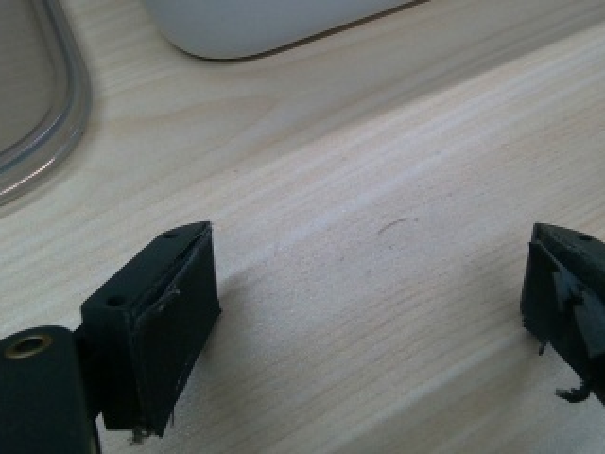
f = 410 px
### What is the distance between the camera and the surface at (129, 297)?
2.5 inches.

### What is the distance between the camera and the surface at (120, 379)?
2.5 inches.

### What is the distance between the camera and the surface at (184, 231)?
3.4 inches.

### What is the distance between the camera and the surface at (280, 50)?
5.9 inches.

